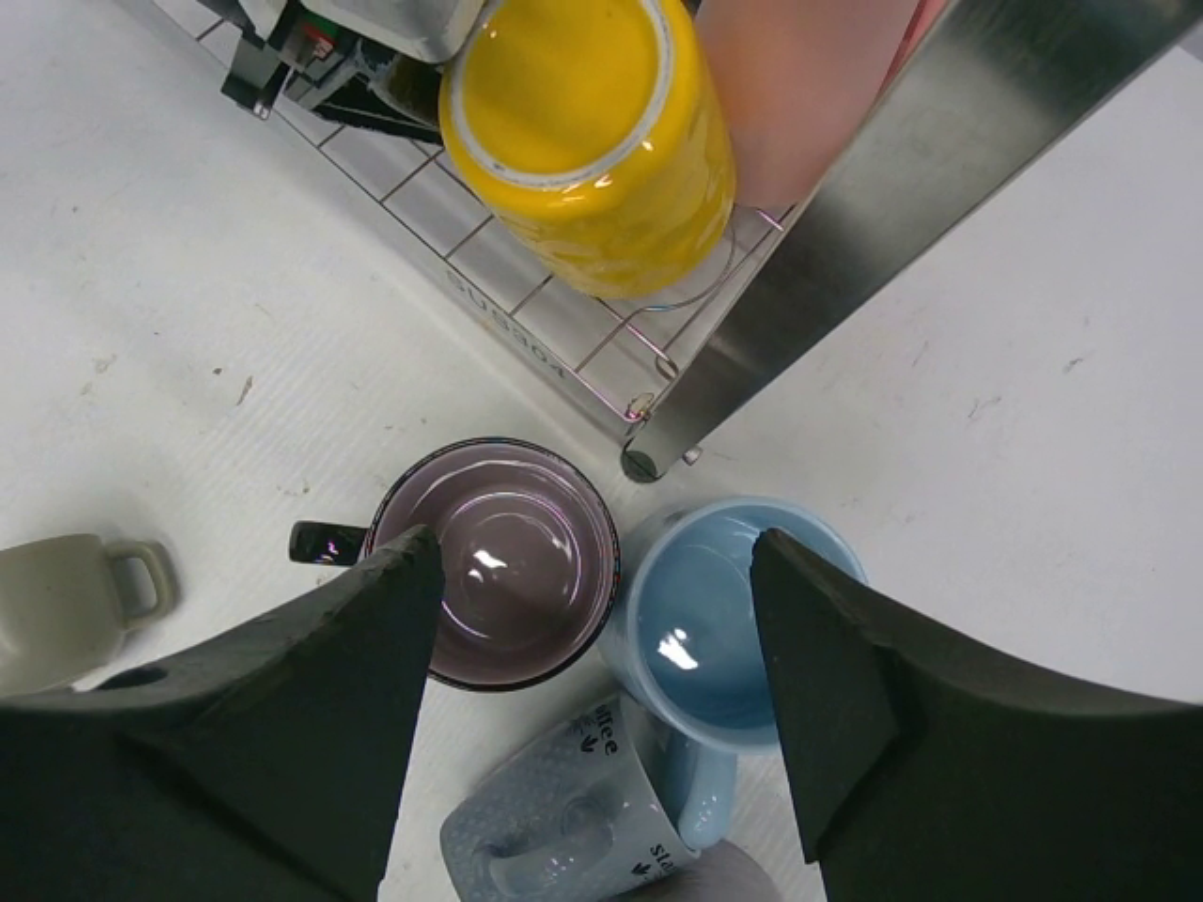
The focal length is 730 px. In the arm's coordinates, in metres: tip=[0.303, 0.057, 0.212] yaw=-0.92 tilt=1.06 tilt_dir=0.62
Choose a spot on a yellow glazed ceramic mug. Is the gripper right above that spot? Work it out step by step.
Yellow glazed ceramic mug: pixel (578, 104)
Going straight down, the gripper lands at: (575, 568)
Offset right in the image ≈ -0.005 m
Offset up in the image ≈ 0.134 m
Image right, in the arm's axes = (cos(yaw), sin(yaw)) = (cos(-0.92), sin(-0.92)) = (0.606, -0.796)
Image up, in the arm's axes = (-sin(yaw), cos(yaw)) = (0.796, 0.606)
Move = offset right · image right + offset up · image up = -0.005 · (0.606, -0.796) + 0.134 · (0.796, 0.606) = (0.104, 0.085) m
Goal = tip + move = (0.303, 0.057) + (0.104, 0.085) = (0.407, 0.142) m
Length of the move = √(0.104² + 0.085²) = 0.134 m
Lined up (within 0.02 m)? 0.134 ≥ 0.02, so no
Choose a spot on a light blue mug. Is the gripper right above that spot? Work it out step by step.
Light blue mug: pixel (679, 643)
Going straight down, the gripper lands at: (575, 568)
Offset right in the image ≈ 0.040 m
Offset up in the image ≈ -0.030 m
Image right, in the arm's axes = (cos(yaw), sin(yaw)) = (cos(-0.92), sin(-0.92)) = (0.606, -0.796)
Image up, in the arm's axes = (-sin(yaw), cos(yaw)) = (0.796, 0.606)
Move = offset right · image right + offset up · image up = 0.040 · (0.606, -0.796) + (-0.030) · (0.796, 0.606) = (0.000, -0.050) m
Goal = tip + move = (0.303, 0.057) + (0.000, -0.050) = (0.303, 0.007) m
Length of the move = √(0.000² + (-0.050)²) = 0.050 m
Lined up (within 0.02 m)? 0.050 ≥ 0.02, so no
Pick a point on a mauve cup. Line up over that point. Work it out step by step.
Mauve cup: pixel (529, 540)
Going straight down, the gripper lands at: (575, 568)
Offset right in the image ≈ -0.021 m
Offset up in the image ≈ 0.012 m
Image right, in the arm's axes = (cos(yaw), sin(yaw)) = (cos(-0.92), sin(-0.92)) = (0.606, -0.796)
Image up, in the arm's axes = (-sin(yaw), cos(yaw)) = (0.796, 0.606)
Move = offset right · image right + offset up · image up = -0.021 · (0.606, -0.796) + 0.012 · (0.796, 0.606) = (-0.003, 0.024) m
Goal = tip + move = (0.303, 0.057) + (-0.003, 0.024) = (0.300, 0.081) m
Length of the move = √((-0.003)² + 0.024²) = 0.024 m
Already lined up (within 0.02 m)? 0.024 ≥ 0.02, so no
